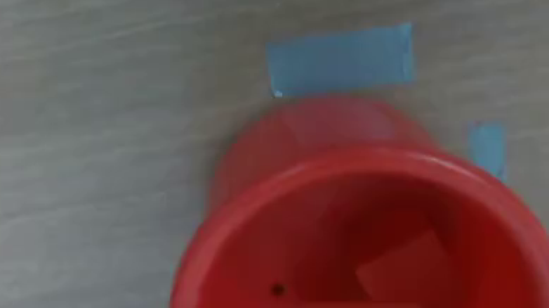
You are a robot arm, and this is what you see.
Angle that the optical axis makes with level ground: 70°
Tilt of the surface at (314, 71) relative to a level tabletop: 1°
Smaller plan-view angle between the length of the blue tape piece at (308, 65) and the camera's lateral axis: 5°
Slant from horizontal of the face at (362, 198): 11°
